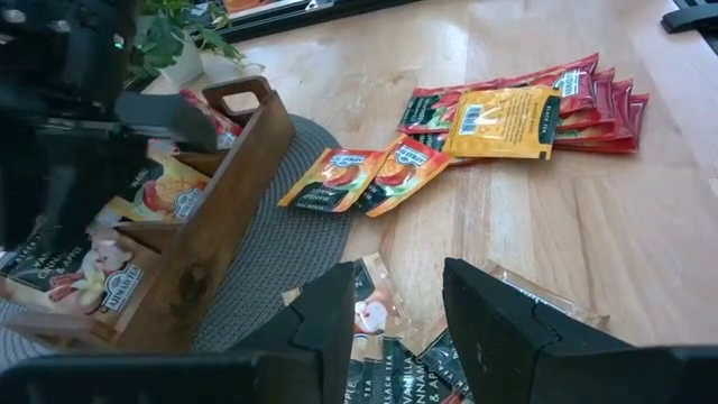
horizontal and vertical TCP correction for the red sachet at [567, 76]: right by 14.0cm, then up by 5.4cm
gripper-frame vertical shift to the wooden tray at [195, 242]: down by 5.0cm
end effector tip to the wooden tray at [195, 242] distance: 17.9cm
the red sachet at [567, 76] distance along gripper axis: 18.6cm
